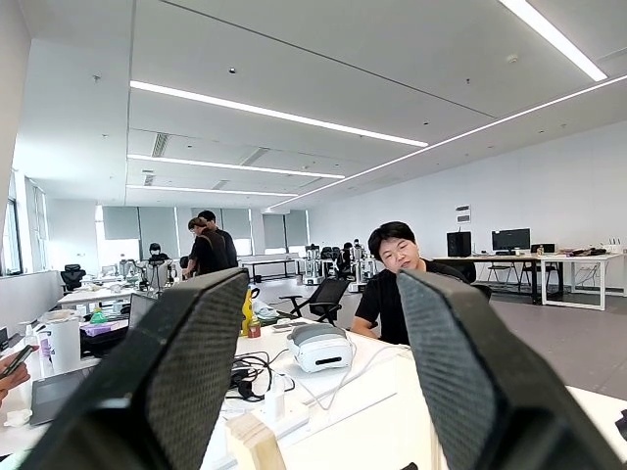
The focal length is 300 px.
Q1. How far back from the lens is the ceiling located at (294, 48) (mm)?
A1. 2399 millimetres

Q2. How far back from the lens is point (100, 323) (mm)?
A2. 1212 millimetres

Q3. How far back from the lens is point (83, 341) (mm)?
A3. 1068 millimetres

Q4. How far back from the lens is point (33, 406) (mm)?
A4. 718 millimetres

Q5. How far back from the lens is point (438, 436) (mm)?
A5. 75 millimetres

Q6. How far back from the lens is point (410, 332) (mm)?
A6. 88 millimetres

